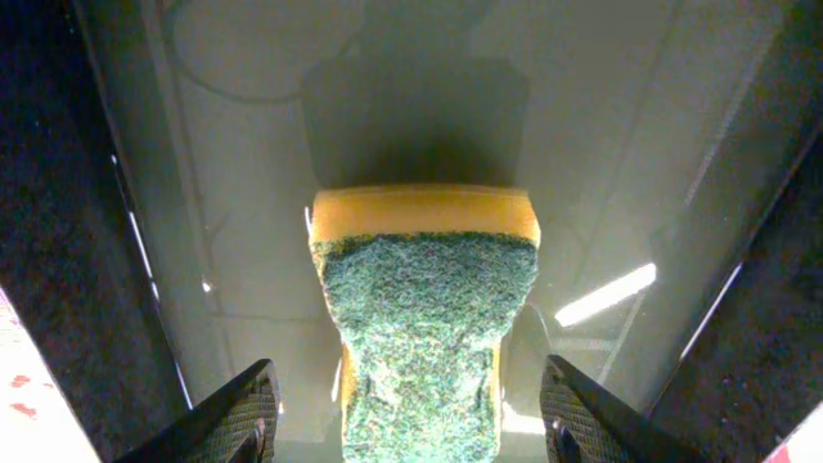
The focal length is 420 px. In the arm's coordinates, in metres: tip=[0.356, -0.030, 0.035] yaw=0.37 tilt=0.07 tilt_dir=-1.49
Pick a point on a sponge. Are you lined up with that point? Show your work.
Sponge: at (425, 250)
Going straight down, the gripper lands at: (410, 337)
Error right in the image: about 0.003 m
Error up in the image: about 0.027 m
Image right, in the arm's axes = (cos(yaw), sin(yaw)) = (cos(0.37), sin(0.37)) = (0.932, 0.362)
Image up, in the arm's axes = (-sin(yaw), cos(yaw)) = (-0.362, 0.932)
Move = error right * image right + error up * image up = 0.003 * (0.932, 0.362) + 0.027 * (-0.362, 0.932) = (-0.007, 0.026) m
Goal = tip + move = (0.356, -0.030) + (-0.007, 0.026) = (0.349, -0.004) m
Distance to move = sqrt((-0.007)^2 + 0.026^2) = 0.027 m
Lined up (within 0.02 m)? 0.027 >= 0.02, so no
